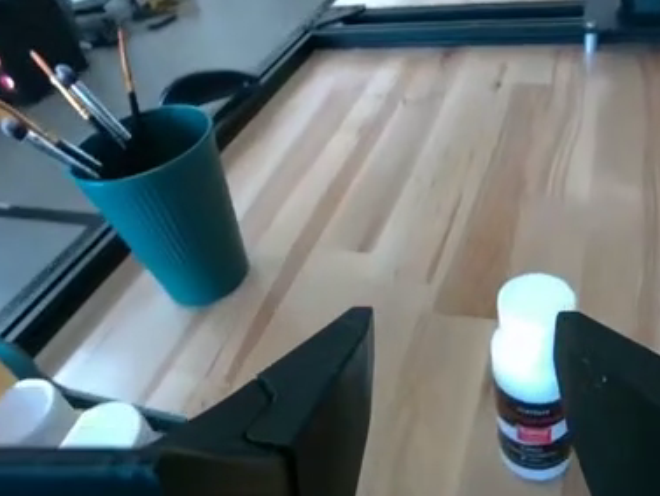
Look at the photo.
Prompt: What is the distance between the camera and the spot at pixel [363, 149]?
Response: around 19.1 in

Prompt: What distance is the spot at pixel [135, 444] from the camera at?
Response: around 7.3 in

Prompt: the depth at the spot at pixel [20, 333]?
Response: around 14.8 in

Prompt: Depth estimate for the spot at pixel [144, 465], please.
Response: around 1.5 in

